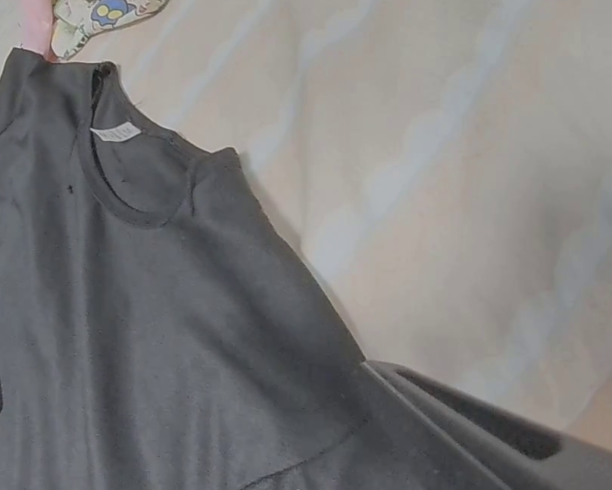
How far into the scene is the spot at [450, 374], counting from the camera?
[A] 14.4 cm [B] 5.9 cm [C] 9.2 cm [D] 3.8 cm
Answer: A
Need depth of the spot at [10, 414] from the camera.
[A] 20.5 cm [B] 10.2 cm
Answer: A
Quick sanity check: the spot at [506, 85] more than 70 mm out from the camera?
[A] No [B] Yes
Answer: B
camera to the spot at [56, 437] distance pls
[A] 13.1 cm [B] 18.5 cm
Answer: B
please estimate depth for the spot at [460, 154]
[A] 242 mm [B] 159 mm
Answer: B
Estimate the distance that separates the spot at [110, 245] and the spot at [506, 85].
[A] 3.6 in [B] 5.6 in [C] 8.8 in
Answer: C
